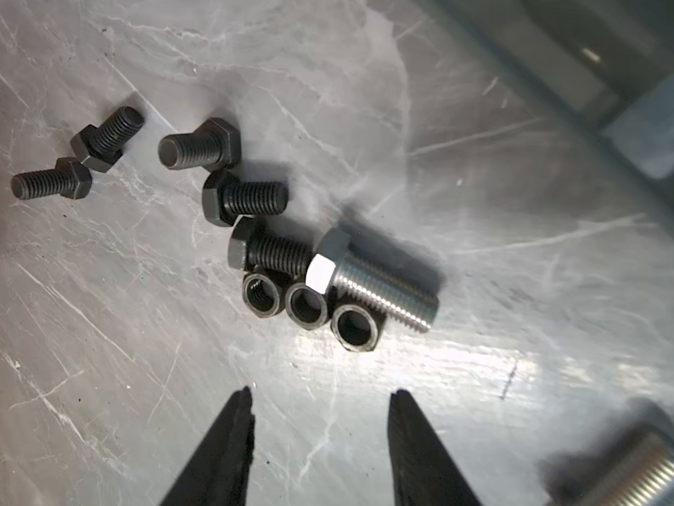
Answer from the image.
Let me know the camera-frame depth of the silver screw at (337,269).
140mm
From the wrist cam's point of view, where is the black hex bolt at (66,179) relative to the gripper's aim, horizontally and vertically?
Left: 143mm; up: 1mm
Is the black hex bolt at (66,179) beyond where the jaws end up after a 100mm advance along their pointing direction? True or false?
True
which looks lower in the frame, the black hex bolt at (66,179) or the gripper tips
The gripper tips
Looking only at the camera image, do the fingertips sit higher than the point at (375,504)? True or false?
True
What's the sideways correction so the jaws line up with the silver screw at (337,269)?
Right: 8mm
